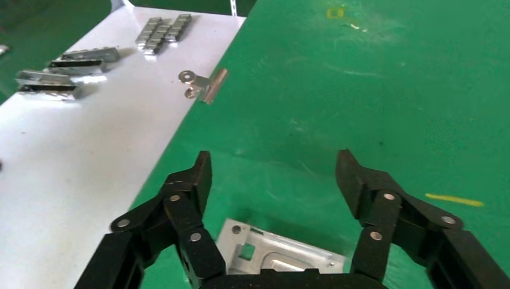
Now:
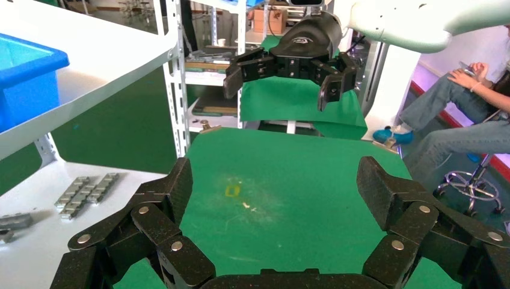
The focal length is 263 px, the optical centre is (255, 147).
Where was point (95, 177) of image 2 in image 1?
[167, 19]
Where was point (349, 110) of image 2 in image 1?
out of view
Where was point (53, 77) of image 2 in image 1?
out of view
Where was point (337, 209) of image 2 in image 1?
[475, 31]
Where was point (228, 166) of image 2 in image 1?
out of view
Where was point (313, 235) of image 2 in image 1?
[445, 55]
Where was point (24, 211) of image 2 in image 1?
[110, 45]
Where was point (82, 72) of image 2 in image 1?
out of view
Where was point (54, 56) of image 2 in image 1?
out of view
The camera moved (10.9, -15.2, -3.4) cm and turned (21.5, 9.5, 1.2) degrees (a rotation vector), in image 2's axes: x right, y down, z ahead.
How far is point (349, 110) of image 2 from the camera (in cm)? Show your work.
In image 1: out of view, so can't triangulate
Depth by eye ≈ 131.8 cm
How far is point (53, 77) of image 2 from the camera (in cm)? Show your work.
In image 1: out of view, so can't triangulate
Depth by eye ≈ 29.0 cm
